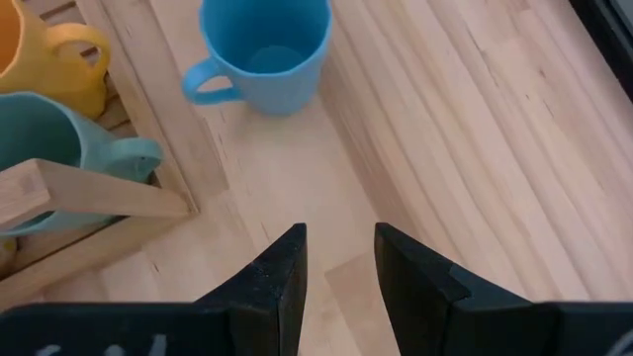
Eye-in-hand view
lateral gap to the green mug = left: 20.0 centimeters
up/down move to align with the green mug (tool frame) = up: 0.7 centimeters
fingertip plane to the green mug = 12.7 centimeters
